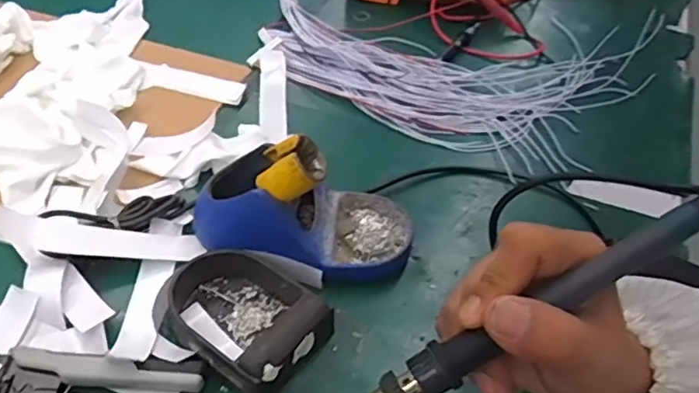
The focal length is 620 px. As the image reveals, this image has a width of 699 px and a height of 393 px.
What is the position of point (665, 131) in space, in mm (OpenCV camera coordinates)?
(286, -58, 599)

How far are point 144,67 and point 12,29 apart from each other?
0.467ft

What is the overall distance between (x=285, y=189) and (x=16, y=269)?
0.662 ft

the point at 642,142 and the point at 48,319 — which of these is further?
the point at 642,142

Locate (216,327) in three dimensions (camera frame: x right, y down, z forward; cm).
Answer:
(-8.9, 8.8, 40.2)

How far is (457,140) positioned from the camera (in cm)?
56.5

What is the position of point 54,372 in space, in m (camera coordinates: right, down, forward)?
(-0.184, 0.110, 0.364)

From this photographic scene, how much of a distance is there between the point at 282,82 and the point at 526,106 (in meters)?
0.227

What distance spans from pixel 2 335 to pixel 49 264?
5.8 cm

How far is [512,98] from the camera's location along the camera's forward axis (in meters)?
0.600

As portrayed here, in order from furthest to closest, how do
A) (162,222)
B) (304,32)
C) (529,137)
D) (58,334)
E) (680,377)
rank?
(304,32) > (529,137) > (162,222) > (58,334) > (680,377)

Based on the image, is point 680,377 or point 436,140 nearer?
point 680,377

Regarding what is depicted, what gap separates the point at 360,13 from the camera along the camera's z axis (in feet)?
2.321

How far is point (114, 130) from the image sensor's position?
20.60 inches

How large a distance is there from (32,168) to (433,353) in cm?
37.0

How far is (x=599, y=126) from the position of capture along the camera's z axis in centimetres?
59.6

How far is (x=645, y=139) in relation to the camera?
59.3 centimetres

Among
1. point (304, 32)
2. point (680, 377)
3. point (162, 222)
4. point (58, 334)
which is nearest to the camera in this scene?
point (680, 377)

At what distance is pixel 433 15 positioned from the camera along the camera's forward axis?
686 mm

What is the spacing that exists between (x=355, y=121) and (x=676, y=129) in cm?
29.1

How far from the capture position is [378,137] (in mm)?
566

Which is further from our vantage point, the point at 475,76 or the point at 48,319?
the point at 475,76

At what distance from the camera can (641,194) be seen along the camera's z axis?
543 mm
